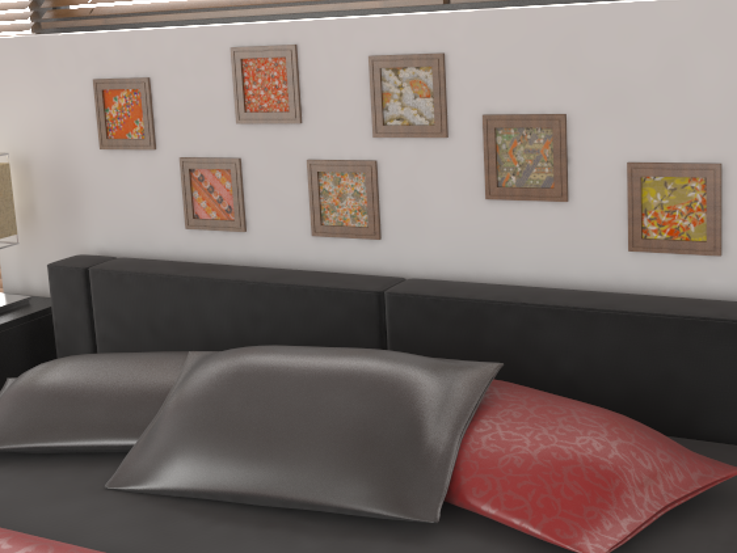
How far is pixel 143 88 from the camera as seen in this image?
10.4 feet

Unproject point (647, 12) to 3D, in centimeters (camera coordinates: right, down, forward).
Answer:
(59, -56, 248)

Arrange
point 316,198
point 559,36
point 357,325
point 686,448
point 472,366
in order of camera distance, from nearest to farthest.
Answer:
point 686,448 < point 472,366 < point 559,36 < point 357,325 < point 316,198

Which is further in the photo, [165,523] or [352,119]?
[352,119]

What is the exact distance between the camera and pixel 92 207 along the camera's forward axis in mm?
3370

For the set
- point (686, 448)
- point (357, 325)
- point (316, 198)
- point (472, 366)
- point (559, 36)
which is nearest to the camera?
point (686, 448)

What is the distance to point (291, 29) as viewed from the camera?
9.55 feet

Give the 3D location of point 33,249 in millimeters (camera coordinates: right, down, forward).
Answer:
(-1026, -82, 3525)

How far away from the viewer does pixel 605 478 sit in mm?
2029

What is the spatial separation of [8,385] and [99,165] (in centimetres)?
77

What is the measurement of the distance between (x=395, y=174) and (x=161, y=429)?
90 cm

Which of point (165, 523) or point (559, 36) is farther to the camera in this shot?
point (559, 36)

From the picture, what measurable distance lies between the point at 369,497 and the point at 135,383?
721mm

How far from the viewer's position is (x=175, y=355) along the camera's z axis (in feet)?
8.80

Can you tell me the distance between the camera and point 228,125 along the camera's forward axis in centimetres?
307

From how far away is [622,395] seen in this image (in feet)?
8.24

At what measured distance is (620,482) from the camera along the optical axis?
203 cm

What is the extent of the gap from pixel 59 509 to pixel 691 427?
4.24 ft

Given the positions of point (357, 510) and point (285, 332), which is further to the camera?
point (285, 332)

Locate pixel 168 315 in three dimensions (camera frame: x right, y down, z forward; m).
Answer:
(-0.53, 0.10, 3.07)

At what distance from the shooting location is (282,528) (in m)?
2.12

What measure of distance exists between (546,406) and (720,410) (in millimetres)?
426

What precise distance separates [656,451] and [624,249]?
25.4 inches
